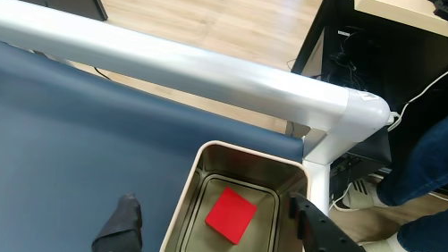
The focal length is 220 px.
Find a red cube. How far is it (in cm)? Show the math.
Position in the image: (232, 214)
Edge pixels: (215, 204), (247, 226)
Size in pixels = √((247 - 215)² + (226 - 204)²) = 39 px
Physical size ≈ 3.2 cm
Depth = focal length × physical size / size in pixels = 220 × 3.2 / 39 = 18.1 cm
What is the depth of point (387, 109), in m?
0.18
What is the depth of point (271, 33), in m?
1.30
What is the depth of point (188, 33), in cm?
120.9
